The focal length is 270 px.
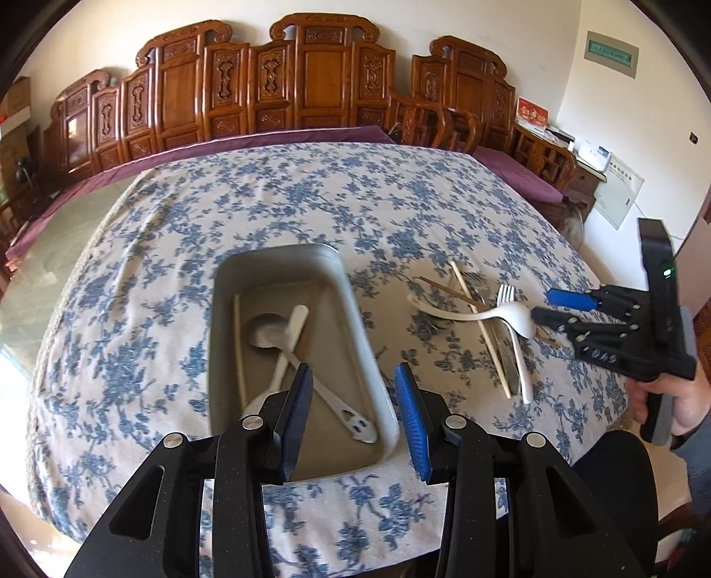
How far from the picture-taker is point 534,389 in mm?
242

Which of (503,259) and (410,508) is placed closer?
(410,508)

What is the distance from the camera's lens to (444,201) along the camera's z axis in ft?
1.566

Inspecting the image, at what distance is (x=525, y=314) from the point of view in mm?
271

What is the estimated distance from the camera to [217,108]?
917mm

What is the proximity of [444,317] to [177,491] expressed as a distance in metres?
0.285

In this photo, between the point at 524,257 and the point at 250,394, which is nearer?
the point at 250,394

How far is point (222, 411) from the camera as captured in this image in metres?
0.173

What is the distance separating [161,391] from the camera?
0.201m

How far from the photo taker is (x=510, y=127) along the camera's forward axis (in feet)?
4.011

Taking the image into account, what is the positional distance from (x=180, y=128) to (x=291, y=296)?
4.249 feet

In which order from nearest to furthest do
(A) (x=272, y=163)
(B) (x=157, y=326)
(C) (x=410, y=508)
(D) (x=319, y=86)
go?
1. (C) (x=410, y=508)
2. (B) (x=157, y=326)
3. (A) (x=272, y=163)
4. (D) (x=319, y=86)

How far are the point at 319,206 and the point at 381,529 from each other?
418 mm

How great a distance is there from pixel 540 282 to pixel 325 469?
39.4 cm

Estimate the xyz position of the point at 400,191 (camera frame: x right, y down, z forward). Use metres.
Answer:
(0.085, -0.207, 0.478)

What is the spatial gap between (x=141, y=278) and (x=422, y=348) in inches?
14.32

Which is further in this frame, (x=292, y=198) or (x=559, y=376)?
(x=292, y=198)

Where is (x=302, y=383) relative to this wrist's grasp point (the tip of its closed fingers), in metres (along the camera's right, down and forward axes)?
(-0.021, -0.003, -0.026)

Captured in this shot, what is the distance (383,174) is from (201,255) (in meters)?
0.391

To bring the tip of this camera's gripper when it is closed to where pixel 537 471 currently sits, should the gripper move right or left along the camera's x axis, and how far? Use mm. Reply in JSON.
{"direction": "right", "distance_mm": 51}

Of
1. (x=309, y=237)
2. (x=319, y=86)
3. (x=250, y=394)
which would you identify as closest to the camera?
(x=250, y=394)

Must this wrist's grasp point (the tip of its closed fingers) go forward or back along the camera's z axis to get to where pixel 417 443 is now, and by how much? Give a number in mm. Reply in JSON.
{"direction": "back", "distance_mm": 52}

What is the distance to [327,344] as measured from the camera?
0.844ft

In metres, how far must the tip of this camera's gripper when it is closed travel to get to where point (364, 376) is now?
0.109

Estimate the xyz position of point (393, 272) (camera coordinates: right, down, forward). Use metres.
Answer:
(0.047, -0.037, 0.332)

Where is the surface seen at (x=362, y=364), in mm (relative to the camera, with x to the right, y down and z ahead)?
(6, 54, 235)

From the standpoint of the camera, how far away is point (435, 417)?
84 millimetres
